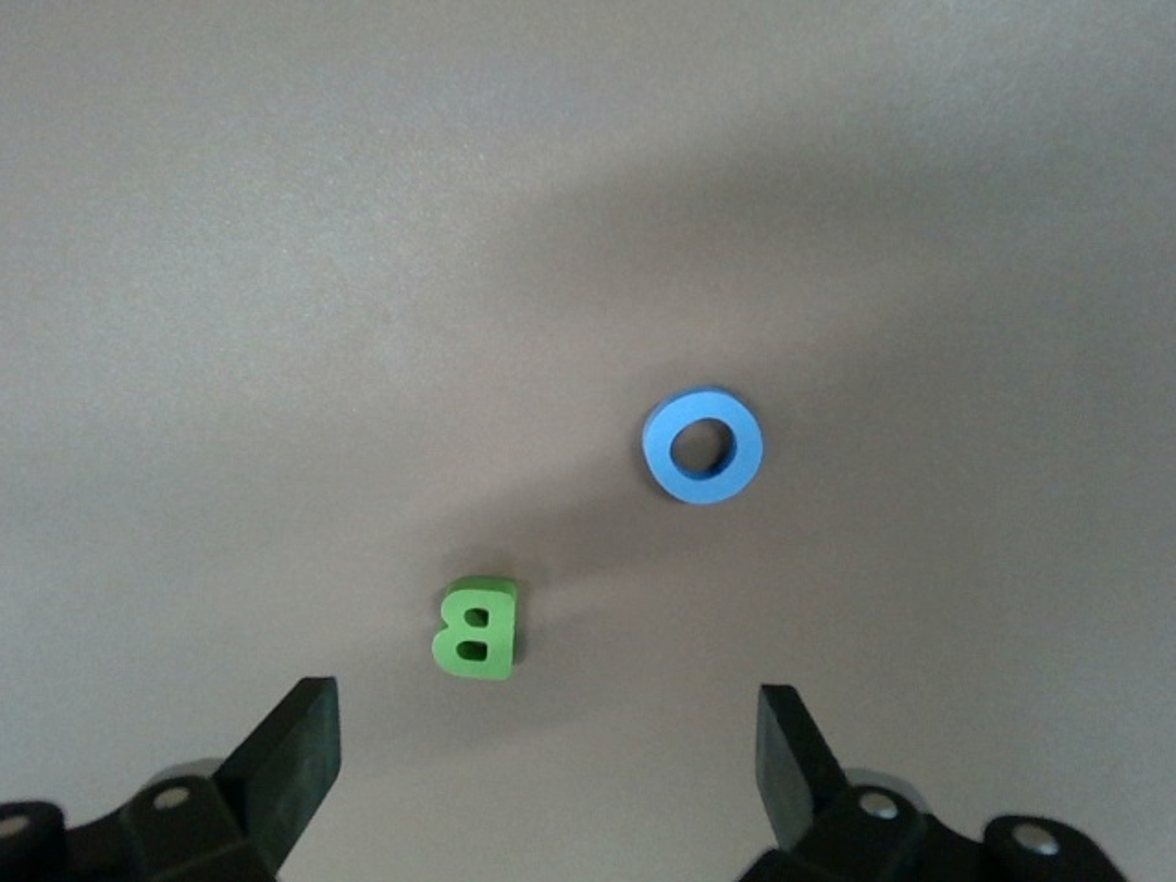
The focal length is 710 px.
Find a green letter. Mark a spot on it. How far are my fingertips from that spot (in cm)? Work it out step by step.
Where the fingertips would meet: pixel (549, 718), depth ≈ 16.4 cm
Green letter: pixel (474, 638), depth ≈ 21.9 cm
Ahead = object depth - fingertip depth = 21.9 - 16.4 = 5.5 cm
Right of the fingertips ≈ -2.6 cm
Down from the fingertips ≈ -0.4 cm
Total distance = sqrt(ahead^2 + right^2 + down^2) = sqrt(5.5^2 + (-2.6)^2 + (-0.4)^2) = 6.1 cm
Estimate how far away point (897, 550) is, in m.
0.22
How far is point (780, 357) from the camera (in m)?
0.20
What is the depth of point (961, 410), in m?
0.20
